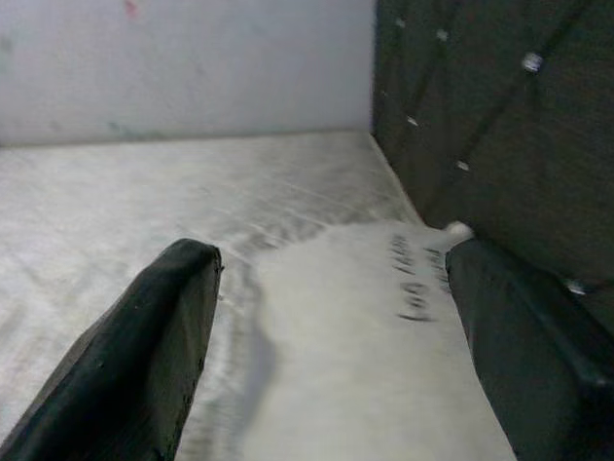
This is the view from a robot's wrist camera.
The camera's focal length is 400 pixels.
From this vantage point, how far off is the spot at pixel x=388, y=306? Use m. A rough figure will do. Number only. 0.40
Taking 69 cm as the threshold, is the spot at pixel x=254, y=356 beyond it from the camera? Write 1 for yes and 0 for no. 0
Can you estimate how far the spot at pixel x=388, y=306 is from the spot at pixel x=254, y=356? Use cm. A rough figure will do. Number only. 16
